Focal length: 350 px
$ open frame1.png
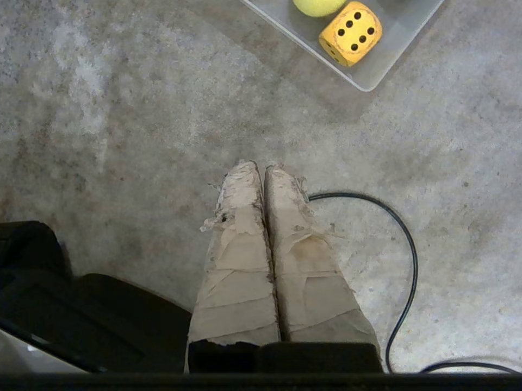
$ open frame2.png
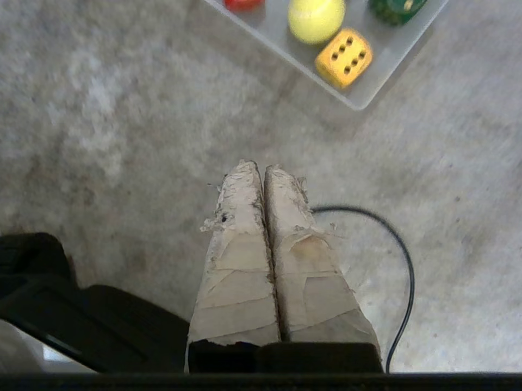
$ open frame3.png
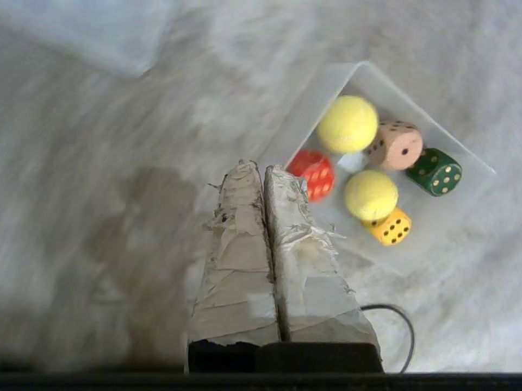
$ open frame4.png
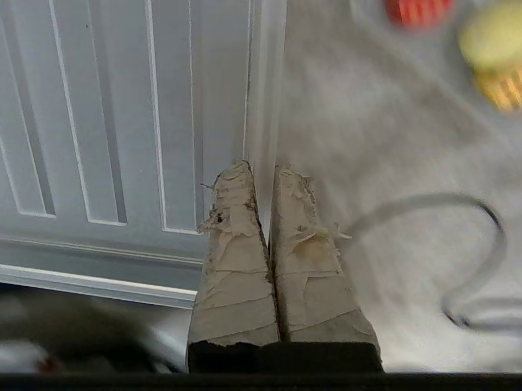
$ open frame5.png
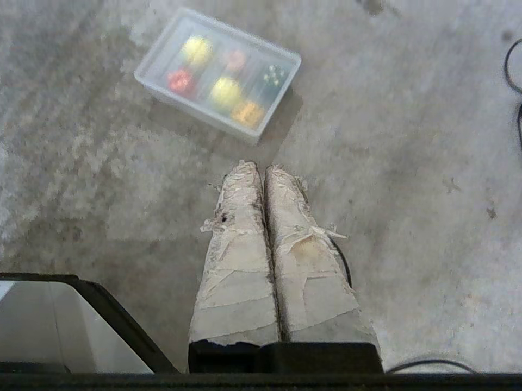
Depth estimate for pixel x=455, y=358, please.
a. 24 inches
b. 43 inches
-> a. 24 inches
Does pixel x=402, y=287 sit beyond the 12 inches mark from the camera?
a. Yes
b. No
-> a. Yes
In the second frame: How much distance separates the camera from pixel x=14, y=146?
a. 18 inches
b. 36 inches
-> a. 18 inches
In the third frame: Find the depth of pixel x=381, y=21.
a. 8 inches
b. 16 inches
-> b. 16 inches
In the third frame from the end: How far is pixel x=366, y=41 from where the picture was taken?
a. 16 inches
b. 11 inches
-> a. 16 inches
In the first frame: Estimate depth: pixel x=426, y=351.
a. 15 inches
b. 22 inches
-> b. 22 inches
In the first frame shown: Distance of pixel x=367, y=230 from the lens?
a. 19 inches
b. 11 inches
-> a. 19 inches
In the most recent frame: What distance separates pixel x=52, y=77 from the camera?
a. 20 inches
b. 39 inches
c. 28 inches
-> c. 28 inches
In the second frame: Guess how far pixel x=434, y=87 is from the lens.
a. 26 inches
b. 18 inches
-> b. 18 inches
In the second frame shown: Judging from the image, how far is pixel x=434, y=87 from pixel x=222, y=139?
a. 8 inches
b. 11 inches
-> b. 11 inches
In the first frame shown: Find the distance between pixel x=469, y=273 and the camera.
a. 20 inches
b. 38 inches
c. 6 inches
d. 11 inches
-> a. 20 inches
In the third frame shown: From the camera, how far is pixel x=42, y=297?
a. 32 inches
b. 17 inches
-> b. 17 inches
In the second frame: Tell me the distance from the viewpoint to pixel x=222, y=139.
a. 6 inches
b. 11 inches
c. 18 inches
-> c. 18 inches
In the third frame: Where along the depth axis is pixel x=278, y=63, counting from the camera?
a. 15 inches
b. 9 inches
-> a. 15 inches
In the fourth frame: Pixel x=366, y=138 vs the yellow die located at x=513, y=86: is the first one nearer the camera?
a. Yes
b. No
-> b. No
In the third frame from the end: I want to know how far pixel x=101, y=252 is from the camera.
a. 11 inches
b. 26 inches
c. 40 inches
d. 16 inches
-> d. 16 inches
